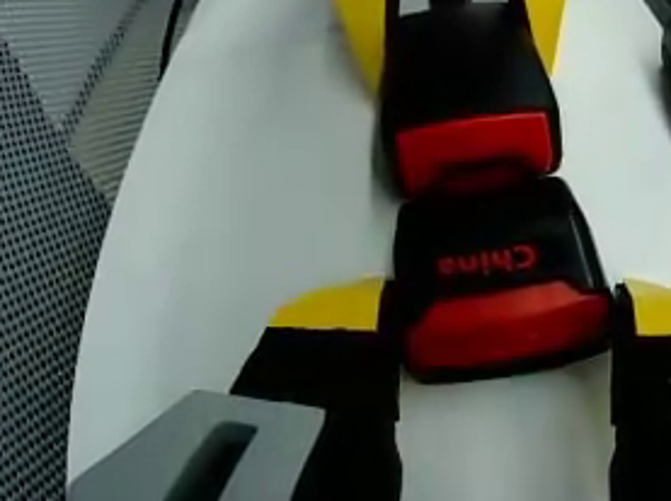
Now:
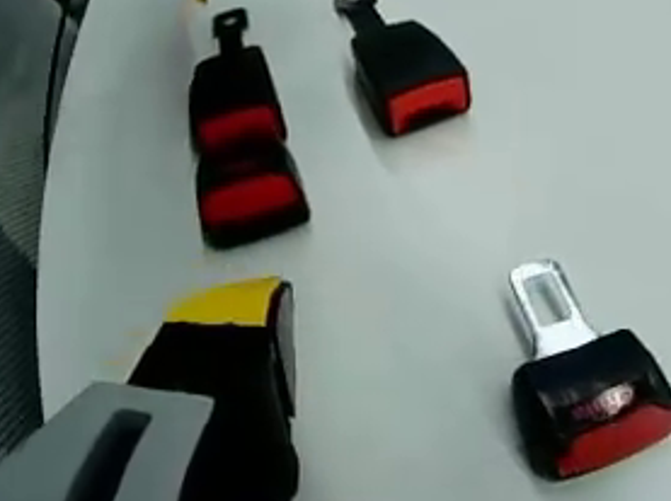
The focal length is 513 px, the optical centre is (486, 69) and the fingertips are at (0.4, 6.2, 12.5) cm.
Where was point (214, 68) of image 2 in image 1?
[418, 26]
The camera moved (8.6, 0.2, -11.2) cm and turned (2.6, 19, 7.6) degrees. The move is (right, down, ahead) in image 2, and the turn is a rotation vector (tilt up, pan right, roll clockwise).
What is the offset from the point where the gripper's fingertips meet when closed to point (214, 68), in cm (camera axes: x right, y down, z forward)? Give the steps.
Same point in image 1: (418, 26)
Lens distortion: too large to triangulate
Depth ≈ 27.5 cm
Right of the camera ≈ -16.2 cm
Down from the camera ≈ 0.0 cm
From the fingertips = (right, down, depth) − fingertips = (-16.2, 0.0, 27.5) − (0.4, 6.2, 12.5) = (-16.6, -6.2, 15.0) cm
Between the fingers? no
